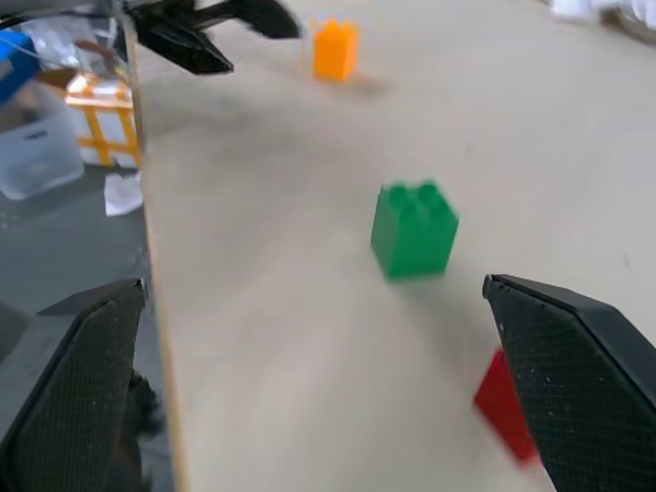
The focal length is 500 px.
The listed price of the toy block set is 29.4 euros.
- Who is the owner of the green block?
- The photo cannot tell.
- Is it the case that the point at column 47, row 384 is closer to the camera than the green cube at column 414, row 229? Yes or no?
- Yes
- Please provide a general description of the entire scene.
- Several coloured toy blocks, including green, red and orange ones, rest on a pale tabletop between two dark gripper fingers. Another dark mechanical device is visible near the top of the photo. Beyond the left edge of the table, a translucent container and a white box with orange tape can be seen.
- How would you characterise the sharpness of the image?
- The image is somewhat blurry and lacks fine detail.
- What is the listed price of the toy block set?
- The listed price of the toy block set is 29.4 euros.
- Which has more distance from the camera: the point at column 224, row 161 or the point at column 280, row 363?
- The point at column 224, row 161
